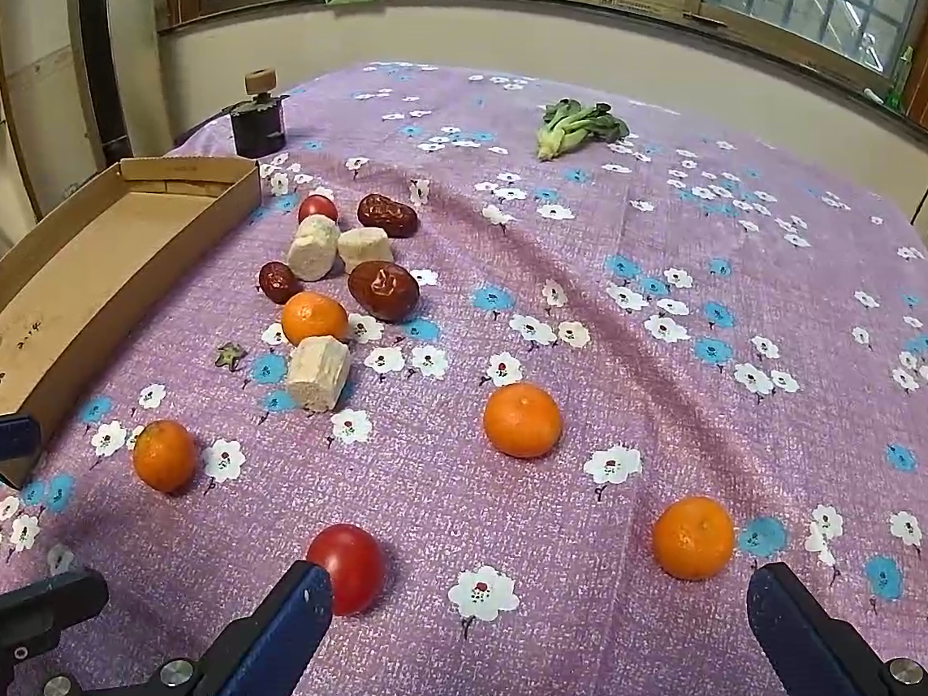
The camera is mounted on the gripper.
**how wide would u say the orange at column 522, row 417 is
Round it.**
3 centimeters.

**What is the direct line distance between the cardboard box at column 125, row 256 and the orange at column 522, row 417? Round it.**
35 centimeters.

